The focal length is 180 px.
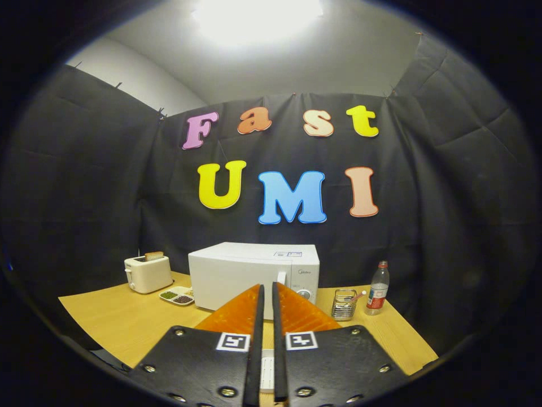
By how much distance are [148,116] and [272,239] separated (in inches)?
55.95

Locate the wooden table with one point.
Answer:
(117, 322)

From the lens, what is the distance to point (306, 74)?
180.3 cm

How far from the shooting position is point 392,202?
0.82 meters

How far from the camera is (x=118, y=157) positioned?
0.86 metres

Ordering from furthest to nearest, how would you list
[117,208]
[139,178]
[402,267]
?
1. [139,178]
2. [117,208]
3. [402,267]

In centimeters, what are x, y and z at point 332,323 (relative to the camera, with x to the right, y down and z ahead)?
(3.5, 7.6, 7.8)

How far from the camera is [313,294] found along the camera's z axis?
42.8 centimetres

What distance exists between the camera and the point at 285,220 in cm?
90.3

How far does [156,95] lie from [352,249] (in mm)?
2549

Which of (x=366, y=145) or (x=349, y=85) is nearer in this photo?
(x=366, y=145)

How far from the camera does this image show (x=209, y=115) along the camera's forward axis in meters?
1.16

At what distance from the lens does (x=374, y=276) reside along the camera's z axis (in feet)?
1.51

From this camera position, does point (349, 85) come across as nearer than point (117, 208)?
No

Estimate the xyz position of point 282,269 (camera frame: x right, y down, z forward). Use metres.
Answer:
(0.029, 0.194, 0.448)

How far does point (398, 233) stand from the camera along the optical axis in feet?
2.55

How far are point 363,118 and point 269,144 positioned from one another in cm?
64.6

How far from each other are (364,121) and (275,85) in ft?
5.82
